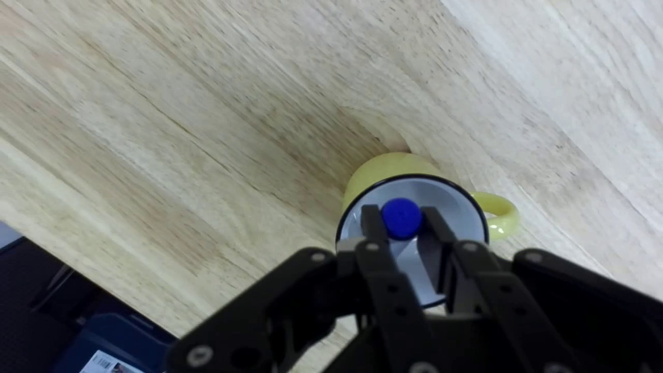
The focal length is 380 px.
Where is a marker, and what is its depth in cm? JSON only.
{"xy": [401, 218], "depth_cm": 16.2}
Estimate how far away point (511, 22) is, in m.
0.275
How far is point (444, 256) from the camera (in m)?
0.136
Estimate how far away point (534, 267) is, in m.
0.115
